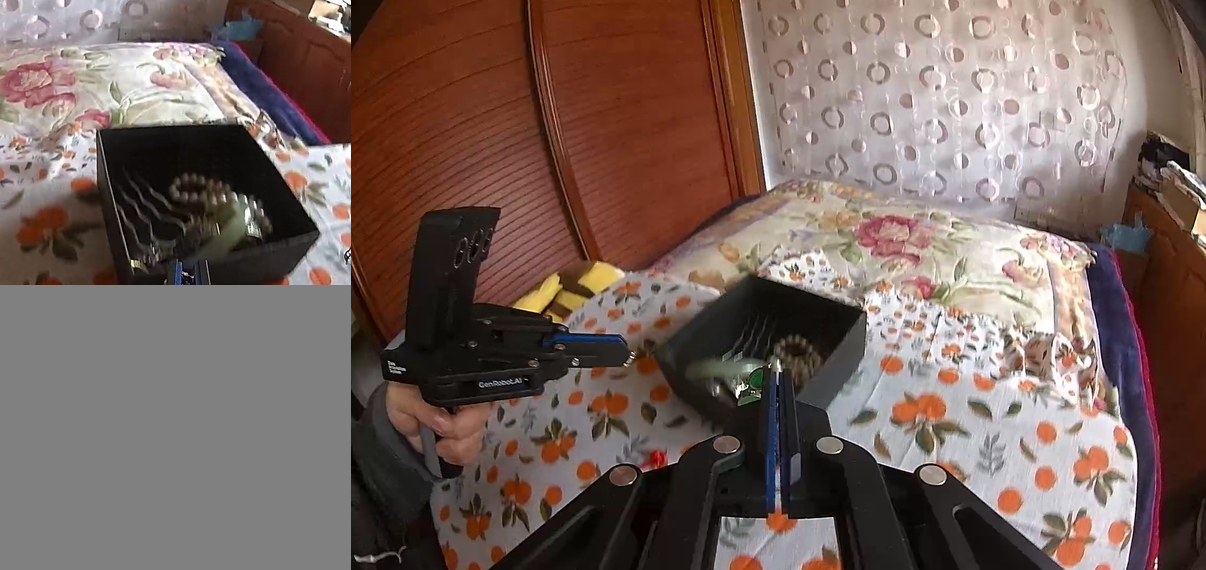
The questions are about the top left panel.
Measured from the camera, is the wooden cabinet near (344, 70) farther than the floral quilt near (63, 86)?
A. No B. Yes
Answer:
B. Yes
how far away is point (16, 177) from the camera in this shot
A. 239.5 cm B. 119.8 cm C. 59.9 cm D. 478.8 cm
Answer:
C. 59.9 cm
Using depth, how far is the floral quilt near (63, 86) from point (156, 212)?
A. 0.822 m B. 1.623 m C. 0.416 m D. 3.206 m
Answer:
A. 0.822 m
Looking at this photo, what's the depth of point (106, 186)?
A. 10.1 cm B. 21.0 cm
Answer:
B. 21.0 cm
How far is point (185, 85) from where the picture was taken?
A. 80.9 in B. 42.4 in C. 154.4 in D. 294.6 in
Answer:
B. 42.4 in
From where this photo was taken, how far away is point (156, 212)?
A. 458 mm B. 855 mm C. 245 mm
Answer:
C. 245 mm
